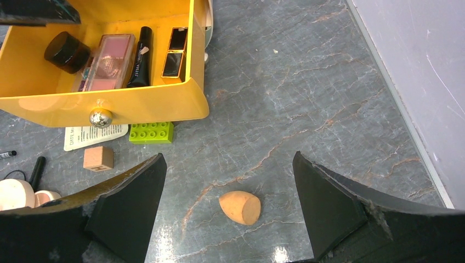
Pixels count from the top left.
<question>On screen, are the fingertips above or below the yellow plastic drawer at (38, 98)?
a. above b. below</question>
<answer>b</answer>
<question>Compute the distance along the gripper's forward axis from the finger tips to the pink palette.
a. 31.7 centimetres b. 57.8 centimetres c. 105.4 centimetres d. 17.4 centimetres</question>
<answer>d</answer>
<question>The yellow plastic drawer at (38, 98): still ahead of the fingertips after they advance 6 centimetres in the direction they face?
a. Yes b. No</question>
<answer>a</answer>
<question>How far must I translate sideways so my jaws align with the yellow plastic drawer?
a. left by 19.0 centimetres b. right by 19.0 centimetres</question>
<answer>a</answer>
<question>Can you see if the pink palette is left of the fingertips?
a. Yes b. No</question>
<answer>a</answer>
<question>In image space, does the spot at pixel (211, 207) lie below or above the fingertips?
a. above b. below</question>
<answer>b</answer>
